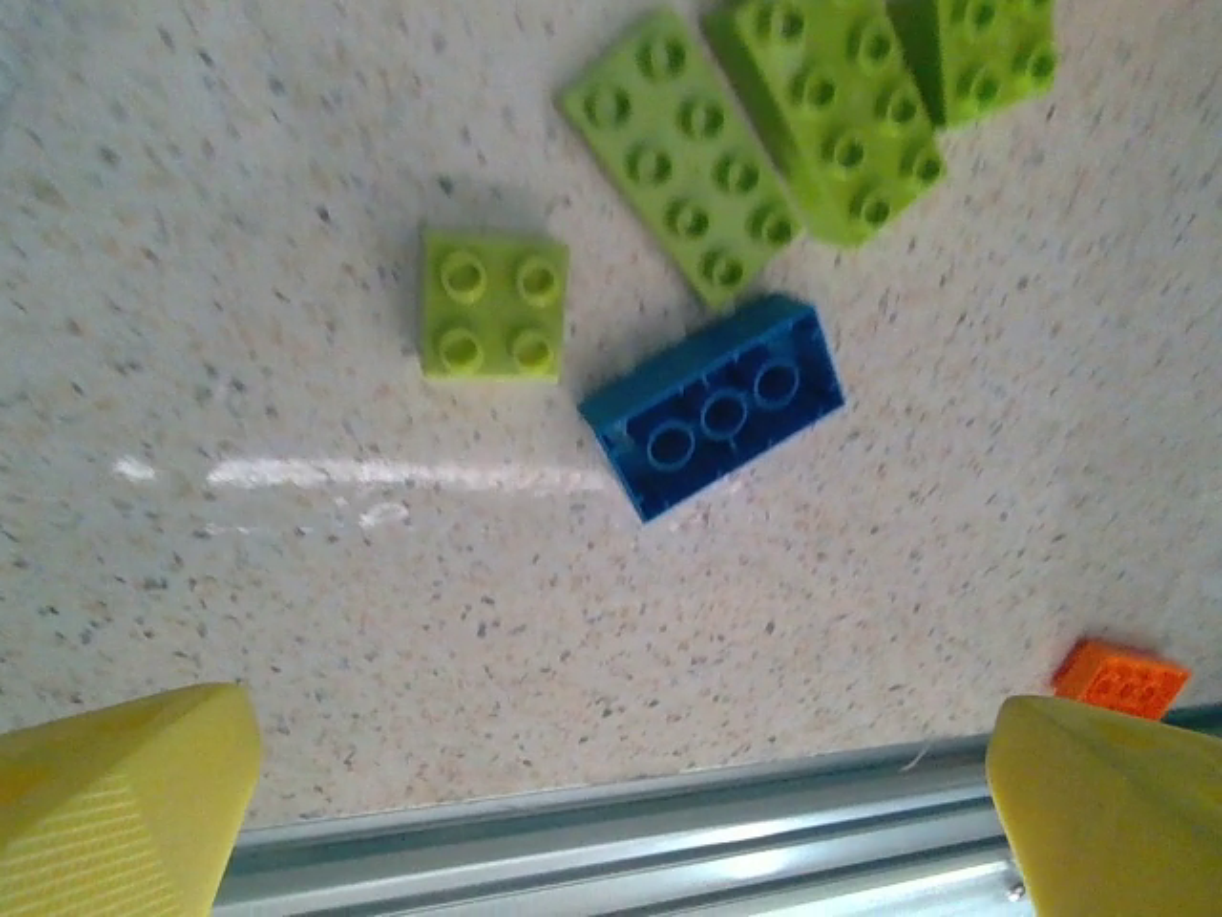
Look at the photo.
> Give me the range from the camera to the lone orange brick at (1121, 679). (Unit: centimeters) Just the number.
31.5
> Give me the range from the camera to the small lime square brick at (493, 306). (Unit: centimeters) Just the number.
16.4
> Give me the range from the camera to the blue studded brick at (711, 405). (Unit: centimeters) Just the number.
19.8
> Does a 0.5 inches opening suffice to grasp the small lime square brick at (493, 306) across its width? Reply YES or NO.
NO
